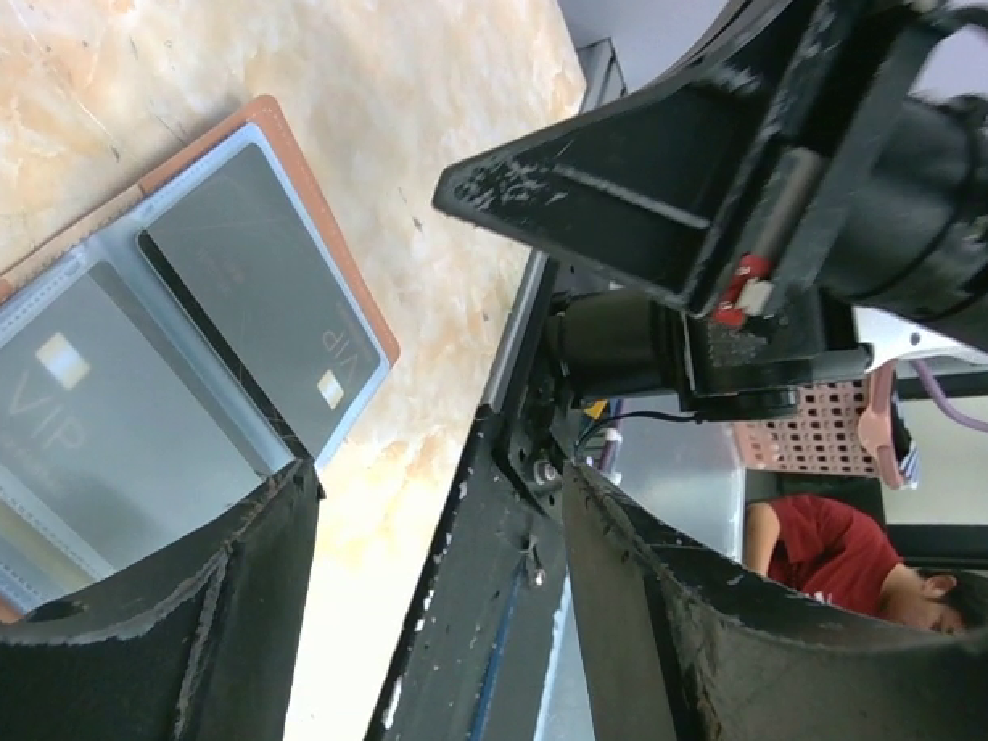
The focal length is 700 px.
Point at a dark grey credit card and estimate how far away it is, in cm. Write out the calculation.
Location: (87, 409)
Edges: (33, 494), (188, 365)
Span in the image = sqrt((188 - 33)^2 + (494 - 365)^2) = 202 px
Actual span: about 4.7 cm
Distance from the camera = focal length * actual span / span in the image = 700 * 4.7 / 202 = 16.3 cm
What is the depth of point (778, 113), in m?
0.182
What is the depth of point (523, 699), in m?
0.337
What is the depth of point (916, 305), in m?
0.209
